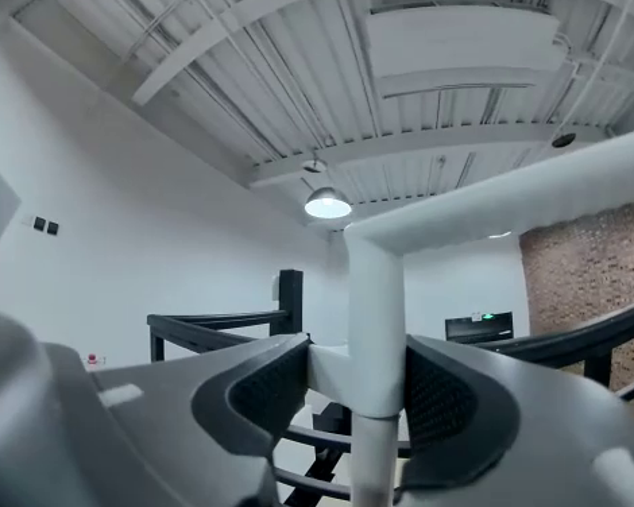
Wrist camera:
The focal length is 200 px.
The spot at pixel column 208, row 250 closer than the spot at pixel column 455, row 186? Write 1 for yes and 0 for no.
1

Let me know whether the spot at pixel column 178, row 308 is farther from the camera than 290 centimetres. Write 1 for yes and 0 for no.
0

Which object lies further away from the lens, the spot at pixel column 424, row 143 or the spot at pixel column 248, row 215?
the spot at pixel column 248, row 215

